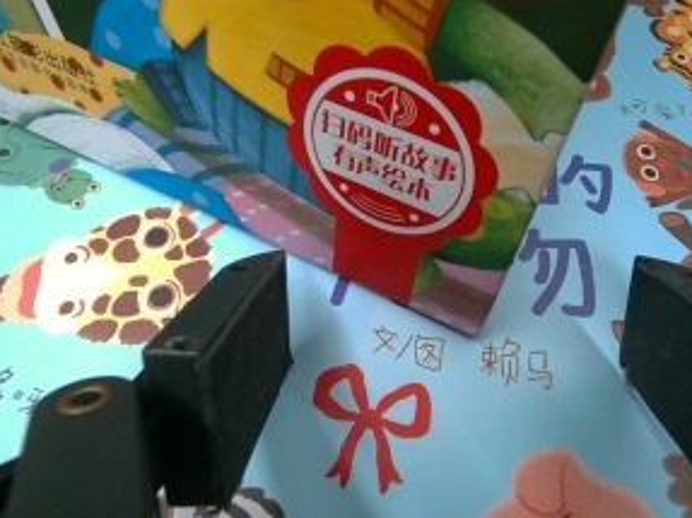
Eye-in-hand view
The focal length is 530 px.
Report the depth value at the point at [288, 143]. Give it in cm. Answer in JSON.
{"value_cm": 8.4}
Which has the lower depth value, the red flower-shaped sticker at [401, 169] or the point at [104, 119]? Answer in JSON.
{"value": "red flower-shaped sticker at [401, 169]"}
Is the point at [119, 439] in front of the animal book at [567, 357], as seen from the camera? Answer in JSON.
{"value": true}
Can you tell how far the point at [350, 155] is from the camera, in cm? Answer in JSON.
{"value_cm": 7.8}
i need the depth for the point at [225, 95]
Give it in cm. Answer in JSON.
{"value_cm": 9.3}
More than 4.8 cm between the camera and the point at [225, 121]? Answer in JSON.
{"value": true}
